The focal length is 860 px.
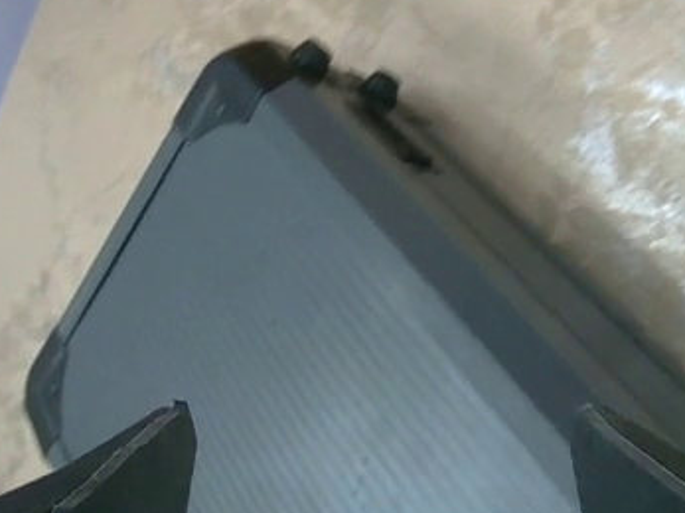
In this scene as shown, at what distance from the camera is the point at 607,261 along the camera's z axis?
1.042 ft

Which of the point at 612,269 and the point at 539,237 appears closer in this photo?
the point at 612,269

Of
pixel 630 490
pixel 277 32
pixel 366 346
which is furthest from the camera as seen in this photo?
pixel 277 32

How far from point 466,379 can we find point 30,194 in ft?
1.746

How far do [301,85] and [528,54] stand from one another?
0.338 feet

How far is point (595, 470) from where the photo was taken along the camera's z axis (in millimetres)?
128

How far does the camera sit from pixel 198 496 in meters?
0.320

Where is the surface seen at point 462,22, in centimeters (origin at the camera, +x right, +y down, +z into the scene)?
(5.5, -10.6, 37.9)

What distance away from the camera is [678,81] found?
303mm

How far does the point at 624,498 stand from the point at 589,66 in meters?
0.251

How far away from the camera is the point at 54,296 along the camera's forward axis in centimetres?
63.6

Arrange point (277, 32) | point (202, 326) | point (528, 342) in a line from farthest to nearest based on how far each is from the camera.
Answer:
point (277, 32) → point (202, 326) → point (528, 342)

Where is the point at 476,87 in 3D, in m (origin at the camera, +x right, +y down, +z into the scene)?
(0.059, -0.074, 0.370)

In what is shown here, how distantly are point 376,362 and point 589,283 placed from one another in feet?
0.343

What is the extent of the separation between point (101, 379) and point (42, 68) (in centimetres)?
40.5

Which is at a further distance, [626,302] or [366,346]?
[626,302]

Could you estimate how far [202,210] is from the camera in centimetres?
33.4

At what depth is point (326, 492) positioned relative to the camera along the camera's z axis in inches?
10.75

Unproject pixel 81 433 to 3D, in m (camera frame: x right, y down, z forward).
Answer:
(-0.111, 0.075, 0.379)

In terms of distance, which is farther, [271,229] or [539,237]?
[539,237]

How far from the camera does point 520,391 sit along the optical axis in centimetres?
22.5

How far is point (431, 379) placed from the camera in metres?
0.247

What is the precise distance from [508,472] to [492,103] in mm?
185
